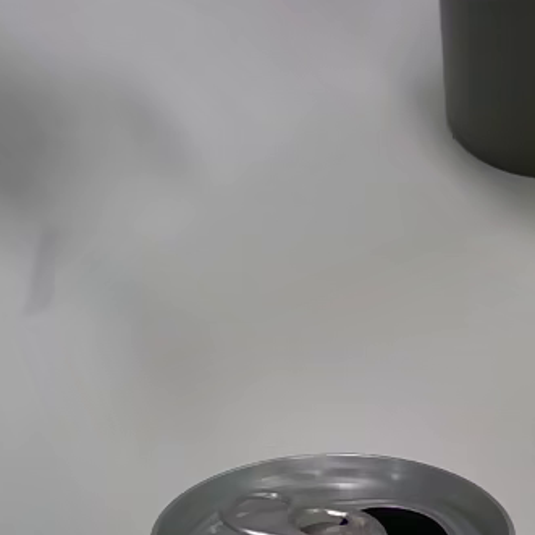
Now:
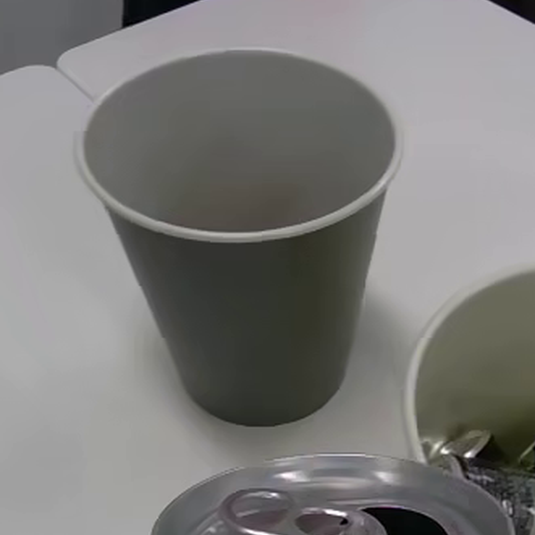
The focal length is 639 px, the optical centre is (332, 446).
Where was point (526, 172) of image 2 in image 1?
out of view
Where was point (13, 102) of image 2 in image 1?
out of view
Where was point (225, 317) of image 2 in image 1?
out of view
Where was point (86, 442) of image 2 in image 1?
[340, 180]
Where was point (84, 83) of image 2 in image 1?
out of view
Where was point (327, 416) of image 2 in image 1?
out of view
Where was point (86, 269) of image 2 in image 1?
[344, 10]
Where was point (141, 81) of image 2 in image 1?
out of view
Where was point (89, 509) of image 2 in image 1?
[342, 246]
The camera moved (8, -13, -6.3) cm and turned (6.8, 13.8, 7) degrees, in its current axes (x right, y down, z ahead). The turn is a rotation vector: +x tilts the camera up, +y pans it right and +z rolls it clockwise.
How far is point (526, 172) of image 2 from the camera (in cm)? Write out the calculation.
Same point in image 1: out of view, so can't triangulate
Estimated depth: about 76.9 cm
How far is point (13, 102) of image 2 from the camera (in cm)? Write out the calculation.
Same point in image 1: out of view, so can't triangulate
Estimated depth: about 78.7 cm
